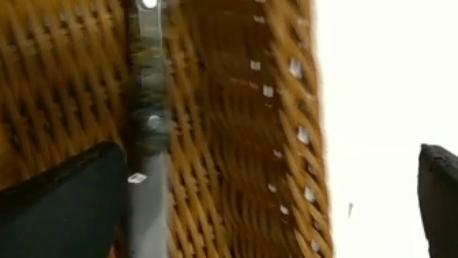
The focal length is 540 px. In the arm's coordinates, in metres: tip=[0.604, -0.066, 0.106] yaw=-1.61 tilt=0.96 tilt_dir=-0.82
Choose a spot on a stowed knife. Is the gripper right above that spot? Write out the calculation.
Stowed knife: at (143, 104)
Spot straight below the gripper: (128, 100)
Gap right in the picture: about 0.005 m
Gap up in the picture: about -0.002 m
Picture right, in the arm's axes = (cos(yaw), sin(yaw)) = (cos(-1.61), sin(-1.61)) = (-0.039, -0.999)
Picture up, in the arm's axes = (-sin(yaw), cos(yaw)) = (0.999, -0.039)
Move = gap right * picture right + gap up * picture up = 0.005 * (-0.039, -0.999) + (-0.002) * (0.999, -0.039) = (-0.002, -0.005) m
Goal = tip + move = (0.604, -0.066) + (-0.002, -0.005) = (0.602, -0.071) m
Length of the move = sqrt((-0.002)^2 + (-0.005)^2) = 0.005 m
Lined up (within 0.02 m)? 0.005 < 0.02, so yes
